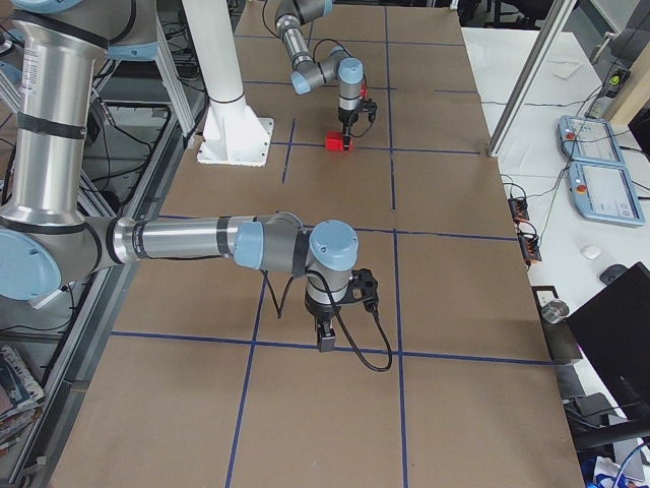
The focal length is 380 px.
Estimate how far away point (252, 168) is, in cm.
140.3
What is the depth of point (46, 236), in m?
0.575
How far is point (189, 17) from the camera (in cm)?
107.0
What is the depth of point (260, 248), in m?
0.581
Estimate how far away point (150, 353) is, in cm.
100.7
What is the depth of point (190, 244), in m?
0.716
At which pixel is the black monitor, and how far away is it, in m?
(613, 326), 0.855 m
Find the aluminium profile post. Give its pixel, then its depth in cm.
(561, 15), 101.5 cm
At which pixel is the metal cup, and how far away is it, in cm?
(554, 311), 108.7 cm
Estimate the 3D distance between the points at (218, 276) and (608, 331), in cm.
102.3
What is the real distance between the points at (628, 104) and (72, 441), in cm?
232.7
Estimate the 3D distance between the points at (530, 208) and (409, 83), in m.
0.774
